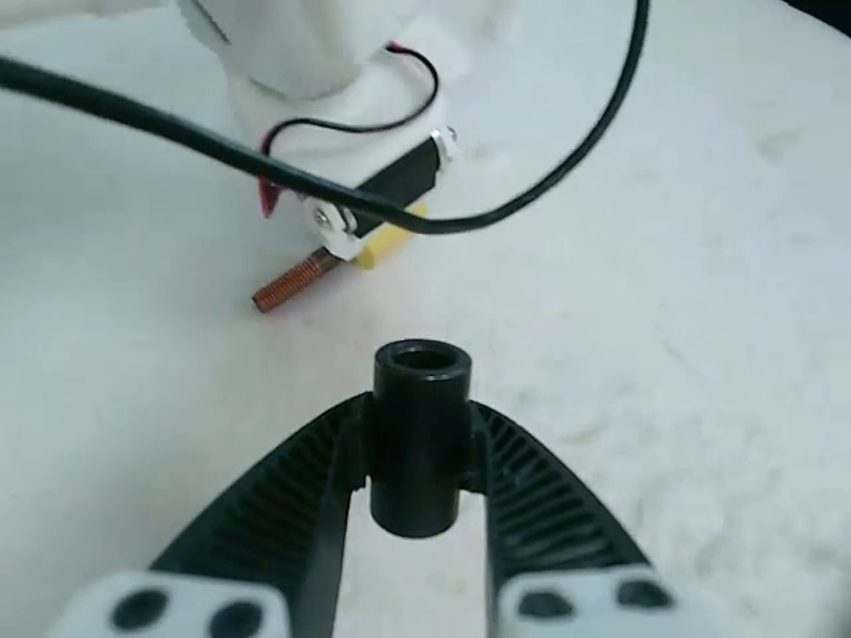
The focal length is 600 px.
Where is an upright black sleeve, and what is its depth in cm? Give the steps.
Pixel: (422, 440)
Opposite edges: (367, 438), (471, 438)
Span in pixels = 471 - 367 = 104 px
True span ≈ 2.2 cm
Distance from the camera = focal length * true span / span in pixels = 600 * 2.2 / 104 = 12.7 cm
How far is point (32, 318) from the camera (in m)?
0.239
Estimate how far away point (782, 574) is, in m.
0.213
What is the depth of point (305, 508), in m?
0.097
